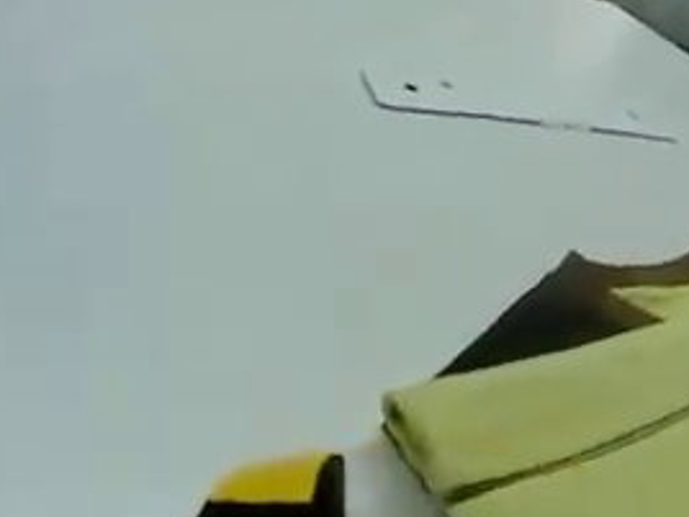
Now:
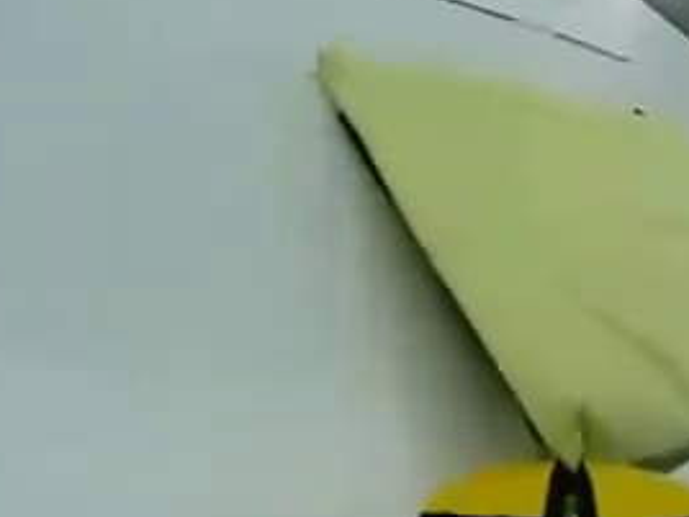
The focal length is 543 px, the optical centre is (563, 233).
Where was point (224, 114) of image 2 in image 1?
[239, 455]
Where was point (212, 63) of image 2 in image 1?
[196, 348]
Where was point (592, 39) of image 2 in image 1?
[628, 124]
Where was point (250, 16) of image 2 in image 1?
[228, 232]
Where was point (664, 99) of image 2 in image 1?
out of view
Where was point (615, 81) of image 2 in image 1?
[666, 185]
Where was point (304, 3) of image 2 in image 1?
[294, 184]
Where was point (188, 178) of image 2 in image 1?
out of view
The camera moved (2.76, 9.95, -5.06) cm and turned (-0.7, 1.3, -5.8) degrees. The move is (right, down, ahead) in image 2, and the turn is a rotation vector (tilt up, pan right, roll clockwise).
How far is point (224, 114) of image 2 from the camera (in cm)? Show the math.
In image 1: (239, 455)
Lens distortion: too large to triangulate
Depth by eye ≈ 17.7 cm
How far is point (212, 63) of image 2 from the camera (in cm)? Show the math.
In image 1: (196, 348)
Lens distortion: too large to triangulate
Depth by eye ≈ 19.5 cm
